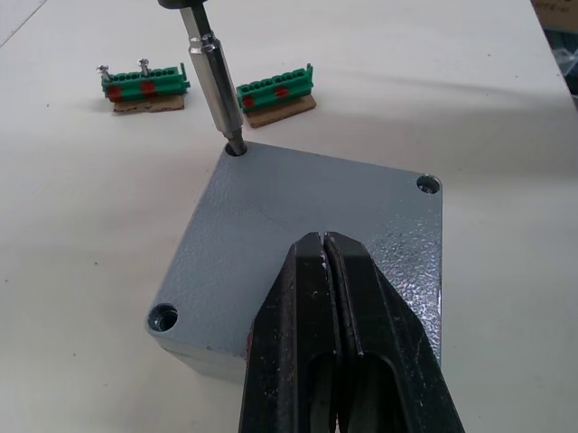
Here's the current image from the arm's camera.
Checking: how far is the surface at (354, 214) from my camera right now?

I'd estimate 4.4 inches.

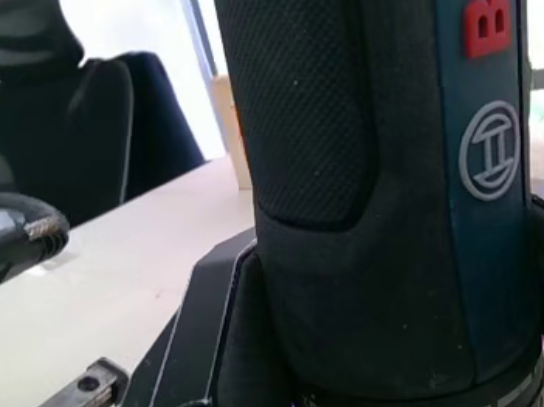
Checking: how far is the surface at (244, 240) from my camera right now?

I'd estimate 3.4 inches.

